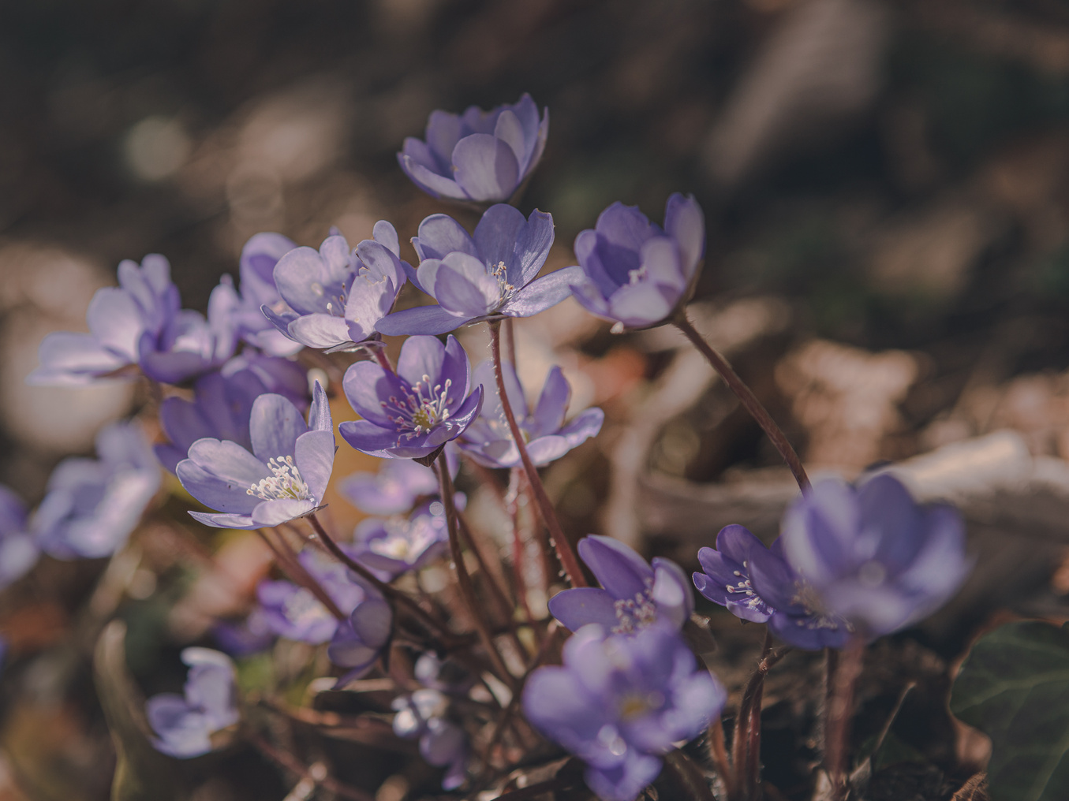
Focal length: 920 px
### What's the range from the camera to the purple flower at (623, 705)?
I'd estimate 112 mm.

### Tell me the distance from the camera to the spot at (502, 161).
Roughly 140 mm from the viewpoint.

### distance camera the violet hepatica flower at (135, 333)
About 163 mm.

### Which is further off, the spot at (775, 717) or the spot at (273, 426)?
The spot at (775, 717), by depth.

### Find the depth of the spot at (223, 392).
Looks like 151 mm.

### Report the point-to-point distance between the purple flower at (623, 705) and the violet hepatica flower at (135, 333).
104 mm or so.

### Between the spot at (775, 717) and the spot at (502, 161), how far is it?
Around 114 mm.

